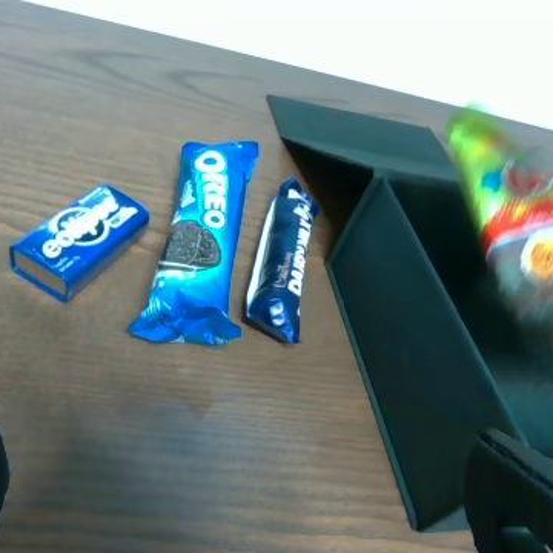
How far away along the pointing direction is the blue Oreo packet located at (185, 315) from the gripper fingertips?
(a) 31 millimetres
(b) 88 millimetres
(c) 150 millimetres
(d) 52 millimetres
c
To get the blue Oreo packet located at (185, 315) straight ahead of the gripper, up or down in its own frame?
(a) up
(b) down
b
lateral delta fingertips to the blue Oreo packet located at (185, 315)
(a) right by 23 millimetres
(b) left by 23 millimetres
b
